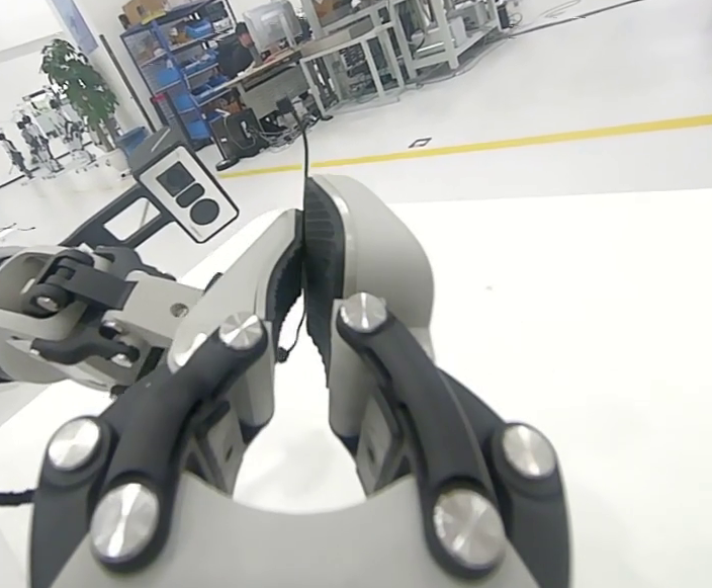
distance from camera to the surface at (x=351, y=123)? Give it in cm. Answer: The camera is 369.9 cm from the surface at (x=351, y=123).
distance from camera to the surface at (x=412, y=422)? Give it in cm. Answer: The camera is 7.9 cm from the surface at (x=412, y=422).
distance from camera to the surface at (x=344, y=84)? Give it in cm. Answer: The camera is 423.1 cm from the surface at (x=344, y=84).
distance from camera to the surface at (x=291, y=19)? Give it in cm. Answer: The camera is 401.9 cm from the surface at (x=291, y=19).
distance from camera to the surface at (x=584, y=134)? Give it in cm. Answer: The camera is 213.0 cm from the surface at (x=584, y=134).
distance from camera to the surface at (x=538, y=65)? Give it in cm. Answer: The camera is 317.1 cm from the surface at (x=538, y=65).
